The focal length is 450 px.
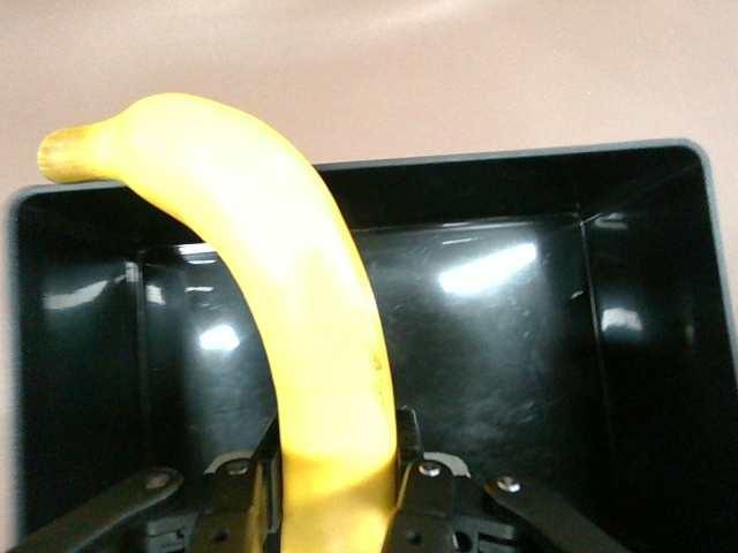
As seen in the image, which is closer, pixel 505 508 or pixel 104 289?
pixel 505 508

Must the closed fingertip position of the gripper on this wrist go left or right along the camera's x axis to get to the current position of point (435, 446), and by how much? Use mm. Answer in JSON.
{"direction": "right", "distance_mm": 48}

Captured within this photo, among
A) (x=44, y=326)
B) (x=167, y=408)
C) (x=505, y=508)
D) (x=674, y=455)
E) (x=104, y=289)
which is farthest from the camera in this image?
(x=167, y=408)

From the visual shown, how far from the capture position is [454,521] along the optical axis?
0.309ft

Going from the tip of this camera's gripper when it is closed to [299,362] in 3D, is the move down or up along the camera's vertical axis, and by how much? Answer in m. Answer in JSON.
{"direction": "up", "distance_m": 0.041}

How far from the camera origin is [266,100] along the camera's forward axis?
0.308 m

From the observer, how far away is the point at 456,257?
0.913 feet

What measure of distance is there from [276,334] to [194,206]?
0.039m

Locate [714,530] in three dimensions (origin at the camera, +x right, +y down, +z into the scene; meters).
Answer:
(0.152, 0.111, 0.198)

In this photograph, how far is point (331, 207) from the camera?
12.3cm

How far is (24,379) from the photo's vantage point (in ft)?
0.582

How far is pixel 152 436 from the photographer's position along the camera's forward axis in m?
0.261

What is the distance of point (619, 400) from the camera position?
0.859 ft

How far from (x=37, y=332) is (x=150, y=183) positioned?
12.0 cm

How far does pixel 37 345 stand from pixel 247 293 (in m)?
0.129

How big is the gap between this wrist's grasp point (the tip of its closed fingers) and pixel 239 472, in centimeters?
5.5

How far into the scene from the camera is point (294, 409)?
0.399 ft

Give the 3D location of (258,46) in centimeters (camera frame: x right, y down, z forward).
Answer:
(-8.0, -16.5, 31.1)

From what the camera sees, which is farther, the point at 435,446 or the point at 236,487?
the point at 435,446

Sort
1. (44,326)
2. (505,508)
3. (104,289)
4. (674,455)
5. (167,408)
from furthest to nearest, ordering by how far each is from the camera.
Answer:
(167,408) > (104,289) > (674,455) > (44,326) > (505,508)

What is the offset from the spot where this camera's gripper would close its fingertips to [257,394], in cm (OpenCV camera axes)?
(-6.0, 0.7, 10.8)

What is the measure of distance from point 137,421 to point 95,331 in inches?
2.40

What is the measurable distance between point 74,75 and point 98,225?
0.155 metres

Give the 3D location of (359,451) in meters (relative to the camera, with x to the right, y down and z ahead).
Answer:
(-0.004, 0.046, 0.121)

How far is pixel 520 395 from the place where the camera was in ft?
0.895

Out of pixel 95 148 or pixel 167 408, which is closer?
pixel 95 148

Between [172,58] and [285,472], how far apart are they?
0.983 ft
